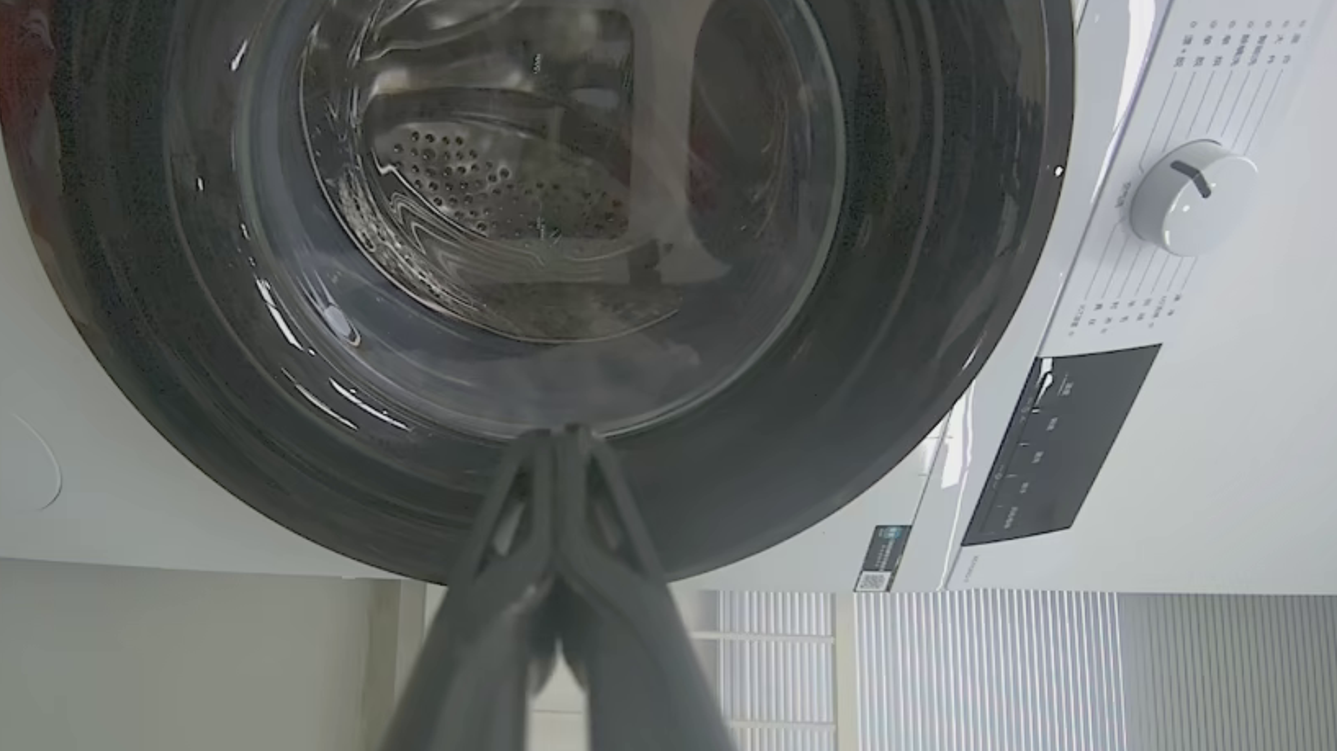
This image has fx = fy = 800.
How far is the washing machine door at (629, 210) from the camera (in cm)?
38.1
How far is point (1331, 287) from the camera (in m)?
0.466
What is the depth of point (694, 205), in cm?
44.4
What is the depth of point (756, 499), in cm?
47.0
